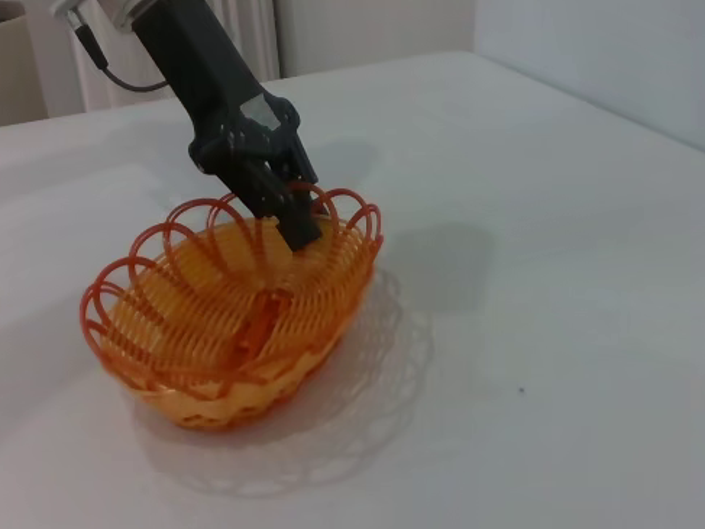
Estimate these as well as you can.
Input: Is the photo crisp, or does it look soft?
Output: The photo looks somewhat soft, without much fine detail.
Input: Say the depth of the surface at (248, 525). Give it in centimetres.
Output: 31.8 centimeters
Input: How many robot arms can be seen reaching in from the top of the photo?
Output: One robot arm can be seen.
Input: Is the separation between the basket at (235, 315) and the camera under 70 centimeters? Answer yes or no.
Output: yes
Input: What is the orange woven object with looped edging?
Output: It is a basket.
